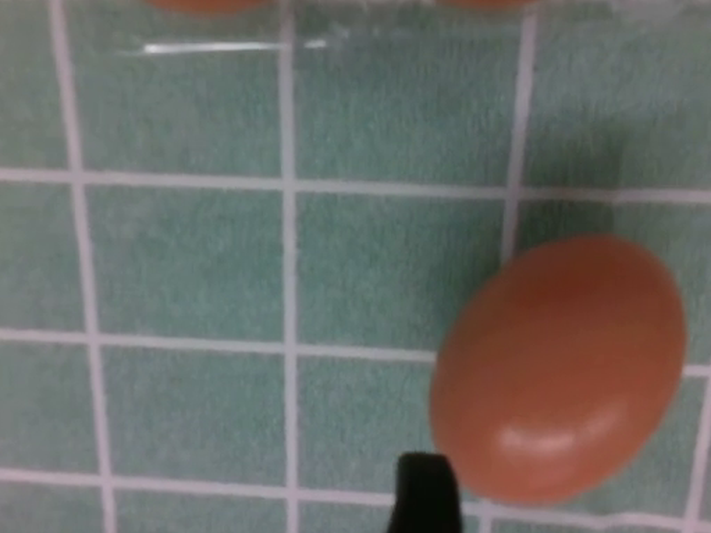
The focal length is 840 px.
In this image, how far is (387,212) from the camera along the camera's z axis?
0.209 m

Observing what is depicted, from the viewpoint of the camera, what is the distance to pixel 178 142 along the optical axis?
208 mm

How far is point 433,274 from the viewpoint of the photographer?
214 mm

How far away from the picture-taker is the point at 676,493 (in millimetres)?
228

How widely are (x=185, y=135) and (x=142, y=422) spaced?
8.5 cm

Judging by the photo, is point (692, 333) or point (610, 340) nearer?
point (610, 340)

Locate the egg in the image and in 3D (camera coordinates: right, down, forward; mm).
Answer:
(558, 366), at (40, 20, 170)

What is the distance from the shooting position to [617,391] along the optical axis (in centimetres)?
17.0

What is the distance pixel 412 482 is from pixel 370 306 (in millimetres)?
117

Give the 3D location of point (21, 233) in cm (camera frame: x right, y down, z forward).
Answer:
(-8.8, -0.9, 22.1)

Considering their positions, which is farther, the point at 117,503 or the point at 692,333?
the point at 117,503

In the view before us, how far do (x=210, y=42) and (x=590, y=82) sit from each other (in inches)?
3.43

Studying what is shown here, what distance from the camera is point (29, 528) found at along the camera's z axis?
256 mm

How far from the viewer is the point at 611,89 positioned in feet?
0.638

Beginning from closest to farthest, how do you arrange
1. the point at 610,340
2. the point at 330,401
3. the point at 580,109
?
1. the point at 610,340
2. the point at 580,109
3. the point at 330,401

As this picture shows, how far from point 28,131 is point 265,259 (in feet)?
0.220

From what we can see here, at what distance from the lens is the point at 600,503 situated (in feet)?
0.761

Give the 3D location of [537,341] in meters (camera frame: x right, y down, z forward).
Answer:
(0.037, 0.015, 0.172)
